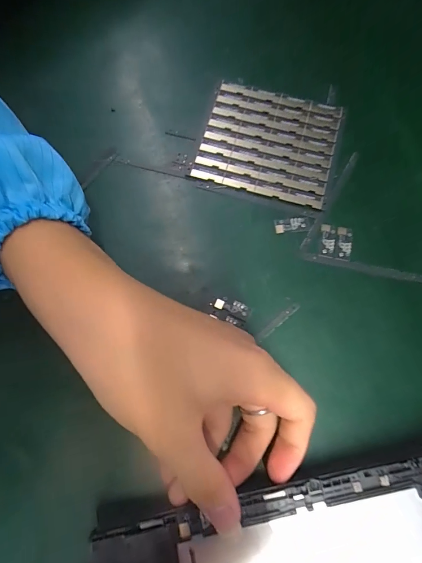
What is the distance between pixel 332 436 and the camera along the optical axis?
0.669ft

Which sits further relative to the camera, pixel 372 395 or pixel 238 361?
pixel 372 395

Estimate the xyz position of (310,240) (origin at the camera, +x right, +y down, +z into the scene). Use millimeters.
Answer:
(74, -30, 240)

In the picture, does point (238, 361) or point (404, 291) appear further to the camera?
point (404, 291)

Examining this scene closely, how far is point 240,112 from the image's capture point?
26.6 centimetres

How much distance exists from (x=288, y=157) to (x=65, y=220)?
17.5 centimetres

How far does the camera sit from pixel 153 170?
9.95 inches

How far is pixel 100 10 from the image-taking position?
0.38 metres

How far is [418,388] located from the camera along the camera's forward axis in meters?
0.21

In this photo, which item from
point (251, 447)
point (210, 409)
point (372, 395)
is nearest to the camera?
point (210, 409)

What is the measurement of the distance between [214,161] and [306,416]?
18.9cm

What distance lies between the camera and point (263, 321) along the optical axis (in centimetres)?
22.4

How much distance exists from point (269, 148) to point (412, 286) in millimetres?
148

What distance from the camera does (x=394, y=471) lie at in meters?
0.18

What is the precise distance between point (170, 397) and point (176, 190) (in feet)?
0.53

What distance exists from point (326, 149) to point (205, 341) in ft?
0.64

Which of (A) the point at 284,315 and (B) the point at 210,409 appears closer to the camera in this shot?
(B) the point at 210,409

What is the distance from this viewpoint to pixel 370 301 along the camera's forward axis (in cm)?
22.9

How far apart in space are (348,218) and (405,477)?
0.553ft

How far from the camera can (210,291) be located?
0.23 m

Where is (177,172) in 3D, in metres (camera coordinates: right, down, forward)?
(-0.026, -0.084, 0.253)

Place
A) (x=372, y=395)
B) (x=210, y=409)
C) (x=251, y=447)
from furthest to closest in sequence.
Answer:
(x=372, y=395) > (x=251, y=447) > (x=210, y=409)

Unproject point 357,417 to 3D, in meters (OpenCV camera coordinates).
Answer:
(0.094, 0.087, 0.208)
